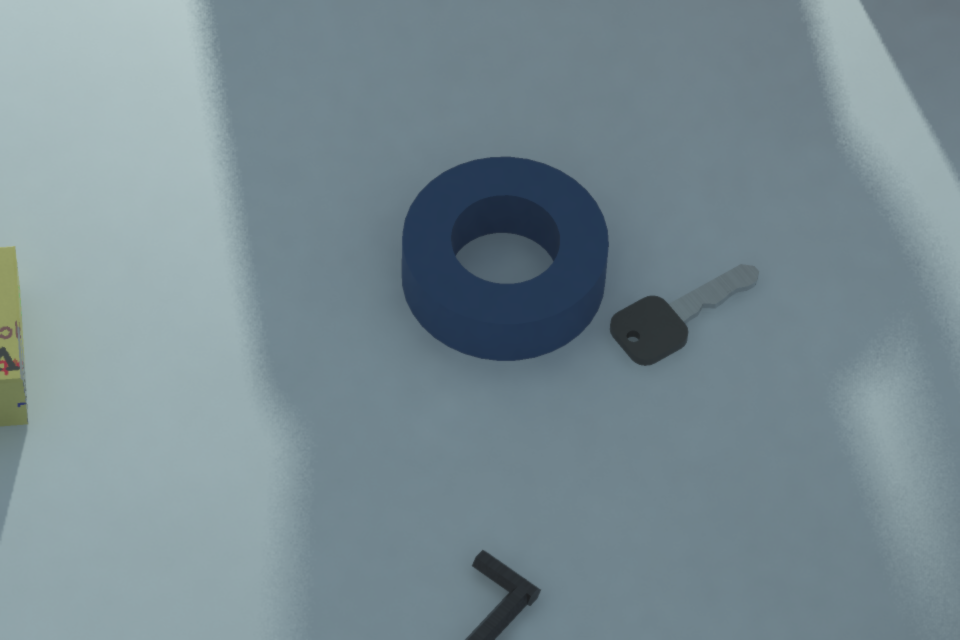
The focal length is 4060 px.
From the lens, the key at (671, 319) is about 47.0 in away.
Looking through the camera, pixel (164, 2) is about 49.6 in away.
The distance from the key at (671, 319) to pixel (507, 311) is 2.0 in.
Pixel (507, 311) appears at a camera distance of 46.2 in.
From where the picture was taken, pixel (543, 91) is about 49.0 in away.
Pixel (462, 171) is at a depth of 47.3 in.
